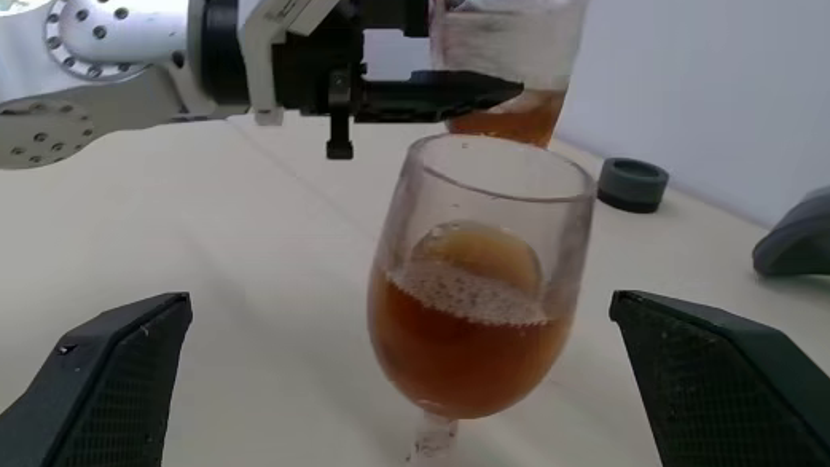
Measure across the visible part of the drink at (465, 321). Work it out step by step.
Actual span: about 6.0 cm
Opposite edges: (419, 242), (512, 402)
Span in the image = sqrt((512 - 419)^2 + (402 - 242)^2) = 185 px
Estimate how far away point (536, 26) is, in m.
0.235
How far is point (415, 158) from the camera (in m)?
0.191
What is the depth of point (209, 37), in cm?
25.4
